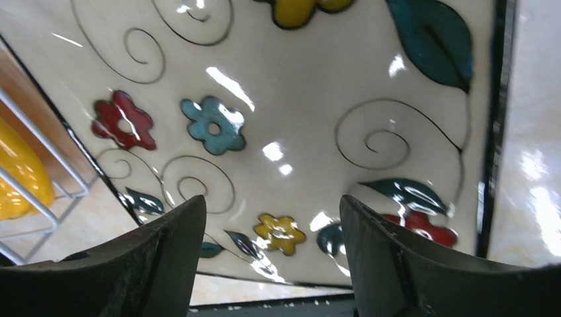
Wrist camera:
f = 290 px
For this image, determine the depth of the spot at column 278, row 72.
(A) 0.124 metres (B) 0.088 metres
(A)
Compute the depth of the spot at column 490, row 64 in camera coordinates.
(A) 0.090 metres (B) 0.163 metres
(A)
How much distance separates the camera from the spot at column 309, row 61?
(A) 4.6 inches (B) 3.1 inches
(A)
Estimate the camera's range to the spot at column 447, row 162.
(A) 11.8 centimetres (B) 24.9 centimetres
(A)
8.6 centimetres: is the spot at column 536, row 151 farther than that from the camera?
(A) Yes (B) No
(A)
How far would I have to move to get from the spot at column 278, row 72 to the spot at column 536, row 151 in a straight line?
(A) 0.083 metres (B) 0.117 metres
(B)
